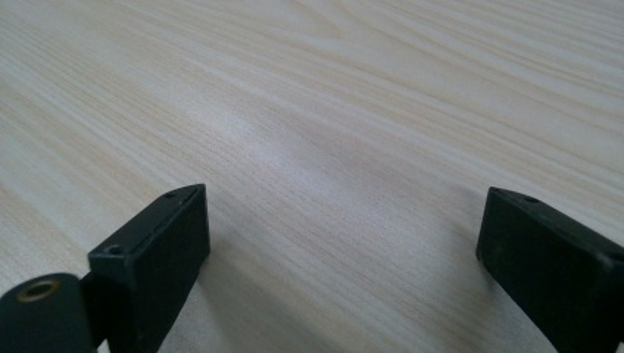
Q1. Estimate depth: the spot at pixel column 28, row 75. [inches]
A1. About 5.4 inches.

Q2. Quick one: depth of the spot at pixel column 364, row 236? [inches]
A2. Maybe 4.1 inches.

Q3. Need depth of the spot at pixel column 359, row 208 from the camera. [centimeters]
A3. Roughly 10.9 centimeters from the viewpoint.

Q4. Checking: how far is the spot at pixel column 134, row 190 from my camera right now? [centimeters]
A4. Maybe 11.2 centimeters.

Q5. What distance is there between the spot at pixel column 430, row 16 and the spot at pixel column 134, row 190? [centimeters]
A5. About 15.3 centimeters apart.

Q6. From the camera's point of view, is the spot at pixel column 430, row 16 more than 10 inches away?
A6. No

